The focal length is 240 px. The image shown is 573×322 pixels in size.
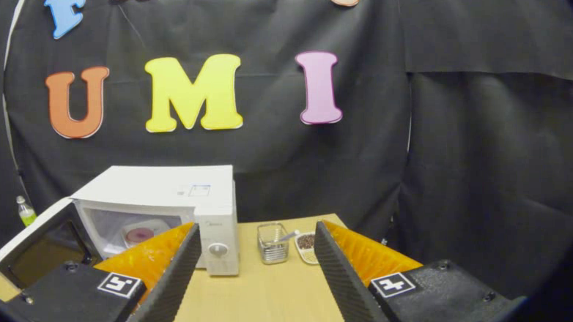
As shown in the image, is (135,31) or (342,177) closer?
(135,31)

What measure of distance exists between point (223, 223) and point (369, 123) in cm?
72.4

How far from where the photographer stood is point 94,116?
60.0cm

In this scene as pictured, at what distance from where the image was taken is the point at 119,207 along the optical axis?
0.413 m

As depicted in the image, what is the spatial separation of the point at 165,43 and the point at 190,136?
1.311 ft

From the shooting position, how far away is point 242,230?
747 millimetres

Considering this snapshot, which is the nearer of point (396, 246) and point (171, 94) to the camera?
point (171, 94)

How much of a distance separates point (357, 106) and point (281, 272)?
71.6cm

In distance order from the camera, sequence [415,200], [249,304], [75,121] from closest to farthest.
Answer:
[249,304], [75,121], [415,200]

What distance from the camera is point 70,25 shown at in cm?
42.5

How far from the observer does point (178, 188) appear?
0.532 meters

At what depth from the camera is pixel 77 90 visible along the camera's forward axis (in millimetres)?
535

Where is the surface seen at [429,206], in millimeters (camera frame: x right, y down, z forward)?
(621, 238, 862)

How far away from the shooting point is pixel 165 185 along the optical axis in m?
0.540

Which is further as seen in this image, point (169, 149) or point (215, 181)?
point (169, 149)

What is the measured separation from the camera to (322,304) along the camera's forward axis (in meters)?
0.447

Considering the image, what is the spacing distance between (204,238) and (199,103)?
52.6 cm

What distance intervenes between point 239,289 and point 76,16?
45.73 inches

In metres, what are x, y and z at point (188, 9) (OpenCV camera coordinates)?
(-0.329, -0.611, 0.611)

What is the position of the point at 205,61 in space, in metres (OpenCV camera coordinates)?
(-0.274, -0.392, 0.706)

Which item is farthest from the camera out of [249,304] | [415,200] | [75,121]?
[415,200]

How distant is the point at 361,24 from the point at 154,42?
80.7 cm

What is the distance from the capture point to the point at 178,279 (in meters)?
0.091
